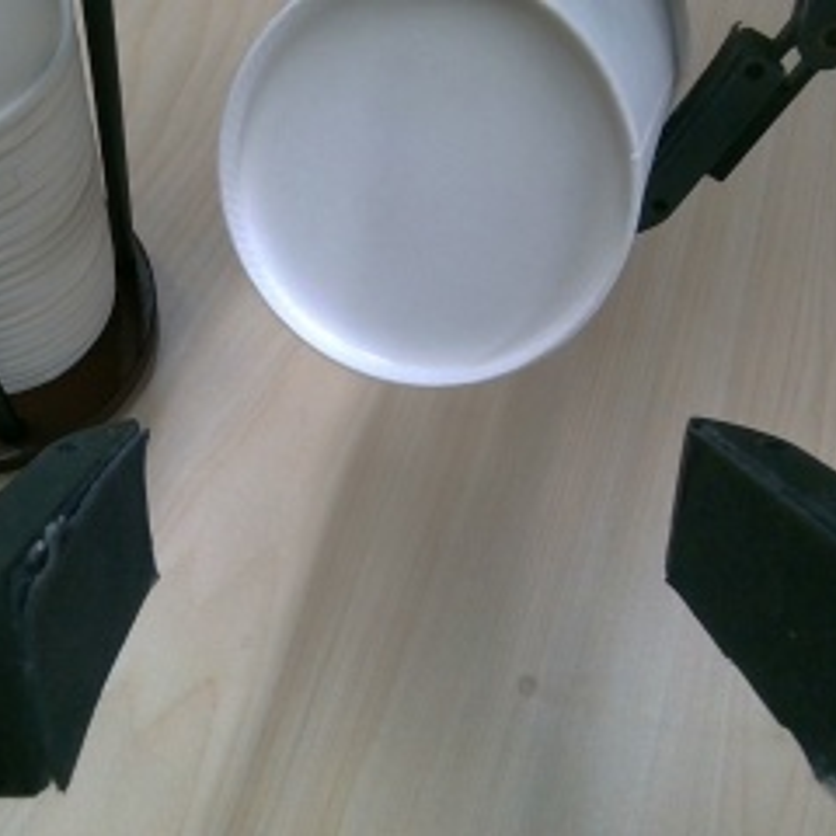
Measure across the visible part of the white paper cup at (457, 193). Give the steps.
True size ≈ 5.4 cm
Endpoints: (224, 193), (639, 193)
Apparent size = 639 − 224 = 415 px
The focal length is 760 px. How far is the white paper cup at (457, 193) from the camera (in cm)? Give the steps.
Distance from the camera = focal length × true size ÷ apparent size = 760 × 5.4 ÷ 415 = 9.9 cm
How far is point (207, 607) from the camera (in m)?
0.218
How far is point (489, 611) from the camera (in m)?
0.231
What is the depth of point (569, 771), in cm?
21.7
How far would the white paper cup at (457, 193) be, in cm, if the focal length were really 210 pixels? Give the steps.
Distance from the camera = focal length × true size ÷ apparent size = 210 × 5.4 ÷ 415 = 2.7 cm
